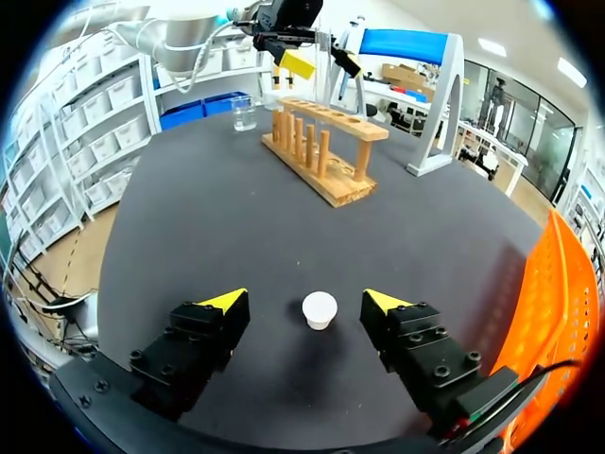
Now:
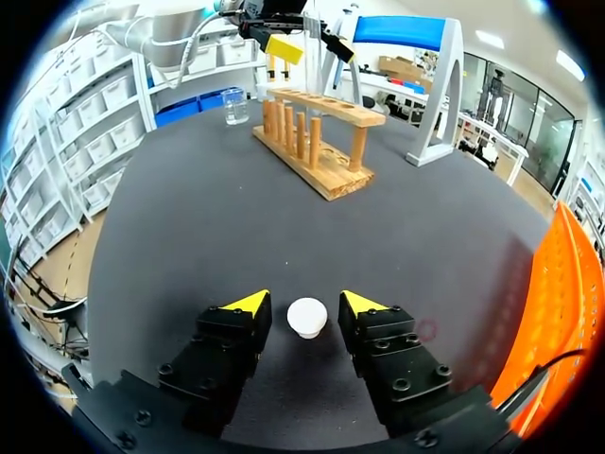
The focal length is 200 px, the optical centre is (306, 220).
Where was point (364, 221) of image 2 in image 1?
[367, 227]
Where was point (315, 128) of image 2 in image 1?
[324, 140]
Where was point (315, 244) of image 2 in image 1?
[322, 247]
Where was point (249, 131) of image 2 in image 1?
[257, 139]
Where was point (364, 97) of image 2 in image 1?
[367, 106]
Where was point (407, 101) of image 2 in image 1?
[409, 109]
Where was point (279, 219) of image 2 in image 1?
[289, 224]
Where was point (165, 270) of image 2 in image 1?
[180, 268]
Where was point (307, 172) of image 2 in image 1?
[315, 180]
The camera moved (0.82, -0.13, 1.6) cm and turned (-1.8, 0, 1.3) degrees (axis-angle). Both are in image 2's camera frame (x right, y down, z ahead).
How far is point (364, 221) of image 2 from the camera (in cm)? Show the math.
Match in image 1: (367, 227)
Lens distortion: small
Without the rotation = (367, 227) rotated by (1.8, 0, -1.3) degrees = (367, 219)
Disparity in x = 367 - 364 = 3 px, too small to triangulate
Depth ≈ 18.4 cm
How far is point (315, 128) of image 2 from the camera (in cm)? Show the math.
Match in image 1: (324, 140)
Lens distortion: too large to triangulate
Depth ≈ 18.9 cm
